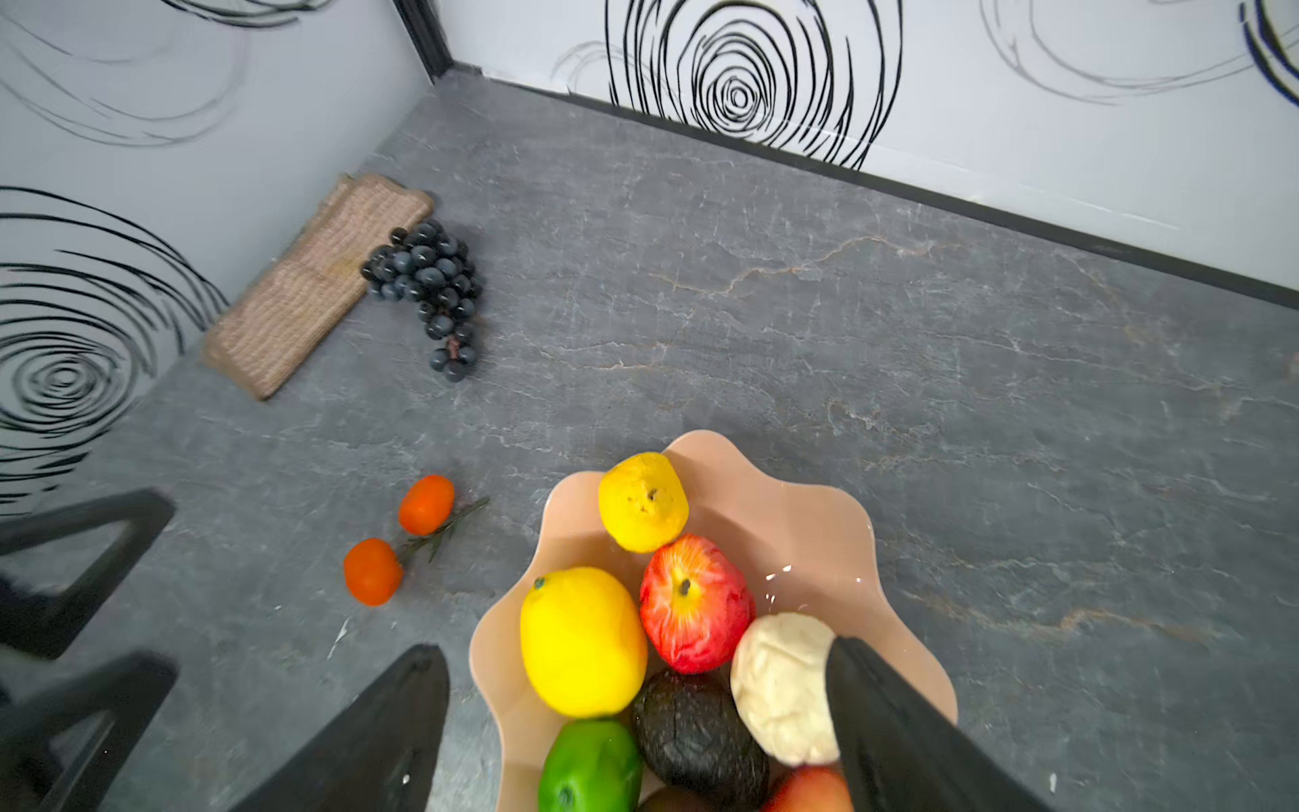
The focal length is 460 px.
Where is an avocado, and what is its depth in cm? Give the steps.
Pixel: (695, 731)
Opposite edges: (653, 771), (742, 722)
Apparent size = sqrt((742 - 653)^2 + (771 - 722)^2) = 102 px
Actual size: about 5.2 cm
Depth = focal length * actual size / apparent size = 460 * 5.2 / 102 = 23.5 cm
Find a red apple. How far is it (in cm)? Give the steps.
Pixel: (692, 611)
Opposite edges: (646, 633), (743, 576)
Apparent size = sqrt((743 - 646)^2 + (633 - 576)^2) = 113 px
Actual size: about 6.2 cm
Depth = focal length * actual size / apparent size = 460 * 6.2 / 113 = 25.2 cm
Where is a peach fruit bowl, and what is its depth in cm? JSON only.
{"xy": [809, 492], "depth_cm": 28.0}
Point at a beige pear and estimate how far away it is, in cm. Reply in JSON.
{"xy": [777, 685], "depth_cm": 22.0}
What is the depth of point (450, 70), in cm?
60.8
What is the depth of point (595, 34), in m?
0.520
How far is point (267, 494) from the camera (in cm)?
38.7
